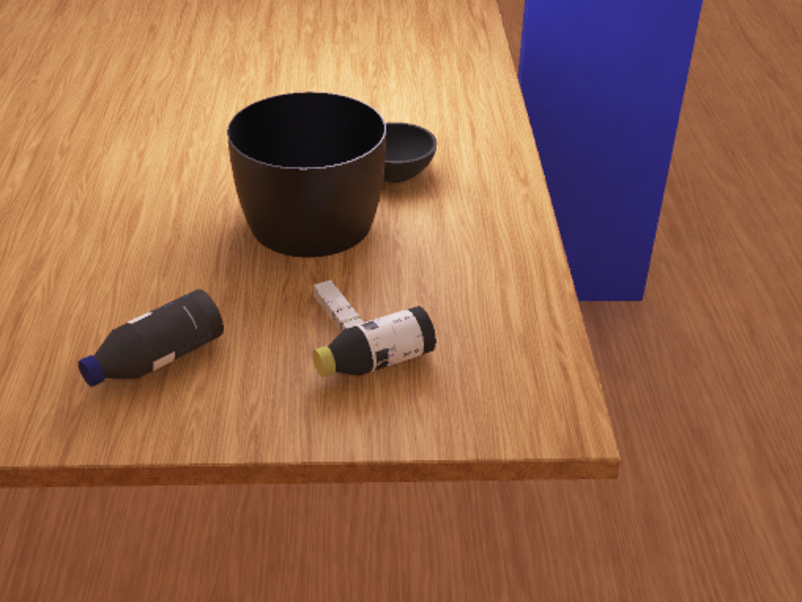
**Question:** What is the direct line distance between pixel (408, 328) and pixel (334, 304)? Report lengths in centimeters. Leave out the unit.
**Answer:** 12

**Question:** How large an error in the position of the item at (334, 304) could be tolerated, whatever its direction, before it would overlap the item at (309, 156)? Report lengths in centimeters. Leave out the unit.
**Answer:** 6

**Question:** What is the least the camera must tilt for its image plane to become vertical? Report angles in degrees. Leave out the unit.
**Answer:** 38

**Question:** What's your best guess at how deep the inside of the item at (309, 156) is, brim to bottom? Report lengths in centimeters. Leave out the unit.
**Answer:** 13

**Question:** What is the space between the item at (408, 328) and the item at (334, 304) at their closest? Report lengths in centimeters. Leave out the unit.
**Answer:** 2

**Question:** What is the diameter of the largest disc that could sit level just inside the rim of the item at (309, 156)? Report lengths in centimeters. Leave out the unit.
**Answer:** 18

